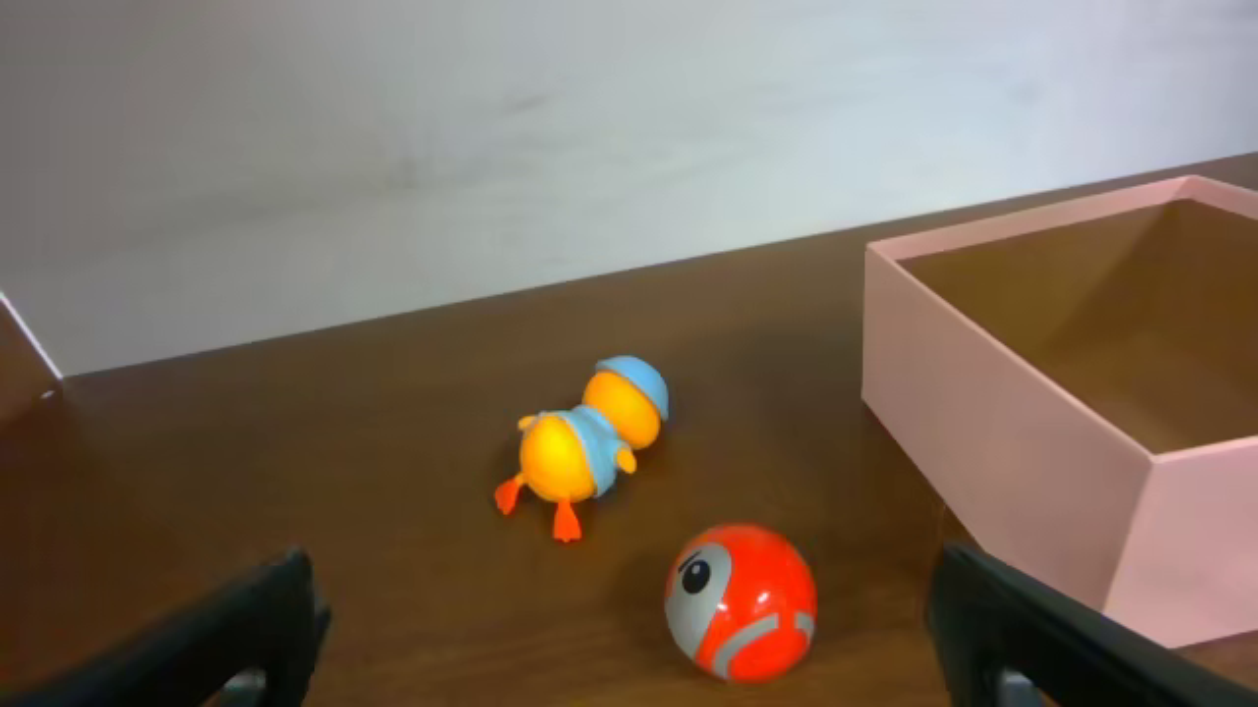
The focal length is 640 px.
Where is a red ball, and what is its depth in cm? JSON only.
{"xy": [740, 598], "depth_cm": 22.5}
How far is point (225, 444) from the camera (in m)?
0.479
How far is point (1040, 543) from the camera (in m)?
0.245
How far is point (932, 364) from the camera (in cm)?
30.0
